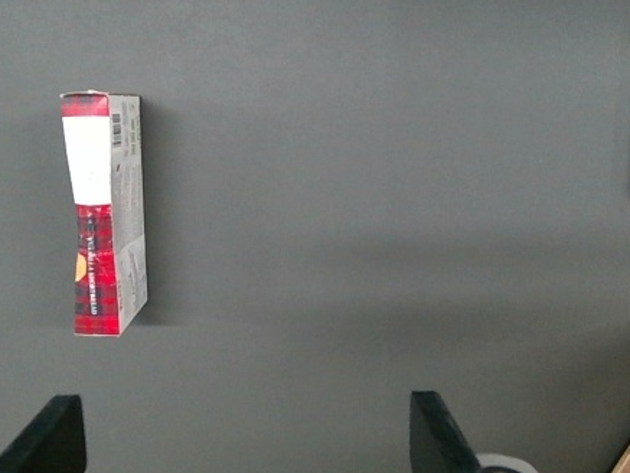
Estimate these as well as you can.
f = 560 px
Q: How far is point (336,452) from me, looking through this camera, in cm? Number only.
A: 61.9
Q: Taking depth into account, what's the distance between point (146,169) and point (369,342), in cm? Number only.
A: 29.0
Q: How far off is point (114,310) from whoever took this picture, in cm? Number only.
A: 47.4
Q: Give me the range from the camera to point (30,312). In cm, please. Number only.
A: 56.2
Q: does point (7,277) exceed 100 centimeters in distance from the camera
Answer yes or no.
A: No.
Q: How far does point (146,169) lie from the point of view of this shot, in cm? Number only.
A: 54.3
